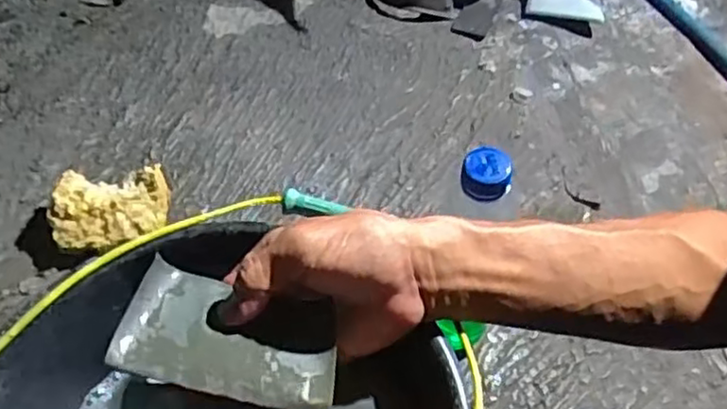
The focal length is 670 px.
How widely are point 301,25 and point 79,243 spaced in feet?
1.35

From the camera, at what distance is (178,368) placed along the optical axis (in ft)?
1.11

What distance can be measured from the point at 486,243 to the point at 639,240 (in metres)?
0.10

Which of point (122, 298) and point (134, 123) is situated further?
point (134, 123)

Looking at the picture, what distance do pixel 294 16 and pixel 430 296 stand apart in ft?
2.02

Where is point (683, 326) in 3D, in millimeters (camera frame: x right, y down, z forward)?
(194, 74, 404)

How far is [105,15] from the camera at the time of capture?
94.0 centimetres

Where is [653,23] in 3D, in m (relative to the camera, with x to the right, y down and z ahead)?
(0.388, -0.243, 0.887)

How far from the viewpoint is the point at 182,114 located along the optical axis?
0.78 m

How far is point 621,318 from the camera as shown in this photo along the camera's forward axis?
15.53 inches

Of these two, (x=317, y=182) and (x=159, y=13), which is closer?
(x=317, y=182)

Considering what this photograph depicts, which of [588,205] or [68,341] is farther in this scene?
[588,205]

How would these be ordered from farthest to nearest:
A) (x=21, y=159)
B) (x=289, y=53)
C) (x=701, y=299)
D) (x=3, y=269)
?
1. (x=289, y=53)
2. (x=21, y=159)
3. (x=3, y=269)
4. (x=701, y=299)

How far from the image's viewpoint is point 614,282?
1.288 feet

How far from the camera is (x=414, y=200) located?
69.9cm

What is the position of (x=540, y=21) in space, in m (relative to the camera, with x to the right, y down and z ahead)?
(0.231, -0.240, 0.868)

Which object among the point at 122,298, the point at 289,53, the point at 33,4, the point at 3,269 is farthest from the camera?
the point at 33,4

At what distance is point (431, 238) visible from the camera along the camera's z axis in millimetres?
368

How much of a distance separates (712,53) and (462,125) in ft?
1.21

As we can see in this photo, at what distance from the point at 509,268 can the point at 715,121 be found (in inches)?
21.03

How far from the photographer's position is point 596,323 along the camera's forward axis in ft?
1.32

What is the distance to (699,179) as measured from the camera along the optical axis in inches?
28.27

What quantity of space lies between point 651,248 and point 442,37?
0.53 meters
